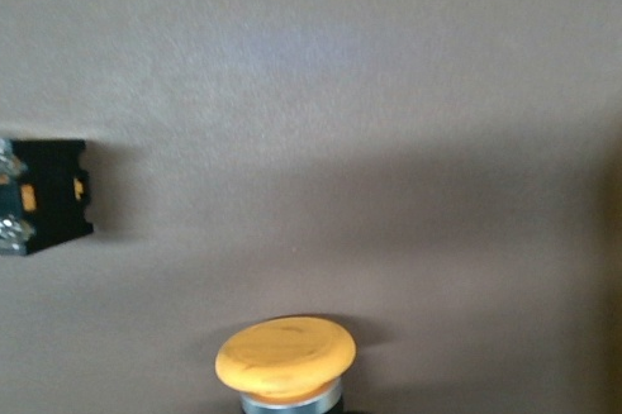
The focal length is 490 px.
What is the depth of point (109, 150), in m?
0.146
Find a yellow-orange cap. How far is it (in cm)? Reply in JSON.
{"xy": [283, 361], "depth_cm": 13.2}
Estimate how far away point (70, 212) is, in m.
0.139
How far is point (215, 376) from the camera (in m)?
0.162
